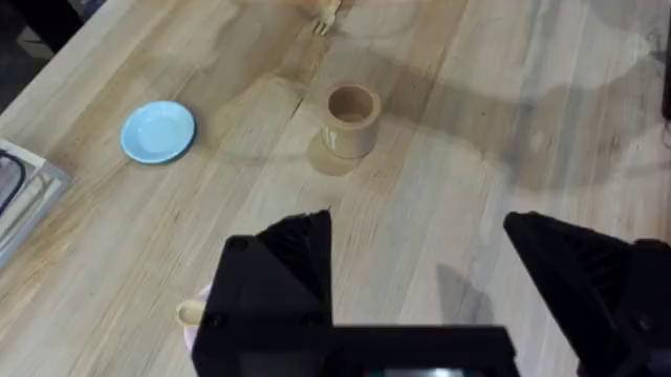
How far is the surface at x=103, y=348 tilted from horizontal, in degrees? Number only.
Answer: 0
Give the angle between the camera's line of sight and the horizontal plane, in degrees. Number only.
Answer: 65
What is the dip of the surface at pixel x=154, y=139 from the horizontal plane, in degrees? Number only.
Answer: 0
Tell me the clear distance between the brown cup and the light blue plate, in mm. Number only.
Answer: 142
